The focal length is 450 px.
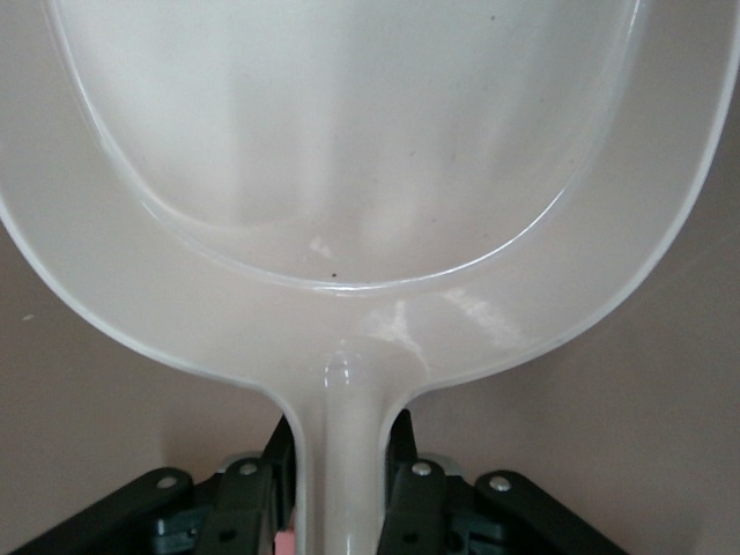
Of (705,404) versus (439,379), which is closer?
(439,379)

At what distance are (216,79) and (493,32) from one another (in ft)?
0.355

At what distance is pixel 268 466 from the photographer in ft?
0.392

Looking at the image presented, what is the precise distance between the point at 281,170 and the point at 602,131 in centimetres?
12.7

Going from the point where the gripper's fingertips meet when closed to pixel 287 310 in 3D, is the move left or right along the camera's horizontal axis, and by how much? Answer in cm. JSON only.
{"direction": "left", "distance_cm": 2.4}

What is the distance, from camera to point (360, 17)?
16.6 cm

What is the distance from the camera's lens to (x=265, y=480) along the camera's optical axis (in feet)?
0.371

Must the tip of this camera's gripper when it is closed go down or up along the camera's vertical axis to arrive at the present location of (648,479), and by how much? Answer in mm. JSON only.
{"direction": "down", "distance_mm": 53}

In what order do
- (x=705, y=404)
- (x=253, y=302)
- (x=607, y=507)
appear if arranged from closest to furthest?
(x=253, y=302), (x=705, y=404), (x=607, y=507)

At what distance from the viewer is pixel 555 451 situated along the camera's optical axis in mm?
262

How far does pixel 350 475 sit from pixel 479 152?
0.131 m

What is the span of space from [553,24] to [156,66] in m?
0.152

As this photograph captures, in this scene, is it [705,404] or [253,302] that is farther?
[705,404]

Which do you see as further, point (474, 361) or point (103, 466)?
point (103, 466)

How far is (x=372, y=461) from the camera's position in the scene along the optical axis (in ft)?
0.448

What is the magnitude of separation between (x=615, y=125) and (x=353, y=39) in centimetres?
10.4

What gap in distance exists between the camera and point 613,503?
26.7 cm

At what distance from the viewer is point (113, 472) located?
0.299 m

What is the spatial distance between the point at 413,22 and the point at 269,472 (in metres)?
0.161

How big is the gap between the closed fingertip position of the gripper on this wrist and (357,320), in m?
0.050

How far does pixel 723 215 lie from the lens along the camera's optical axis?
8.58 inches

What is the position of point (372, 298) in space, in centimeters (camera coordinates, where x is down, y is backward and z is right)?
(0.7, -18.7, 0.0)

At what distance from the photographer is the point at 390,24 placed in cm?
16.7

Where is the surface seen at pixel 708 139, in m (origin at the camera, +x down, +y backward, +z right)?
(-0.045, -0.139, 0.105)

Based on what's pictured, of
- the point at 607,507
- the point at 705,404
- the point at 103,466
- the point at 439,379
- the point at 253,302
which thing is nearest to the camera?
the point at 439,379

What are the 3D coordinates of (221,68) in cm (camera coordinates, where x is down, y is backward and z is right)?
(-8.4, -17.4, -5.9)

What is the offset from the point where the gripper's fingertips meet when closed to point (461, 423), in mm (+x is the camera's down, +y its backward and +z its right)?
(21, -99, 62)
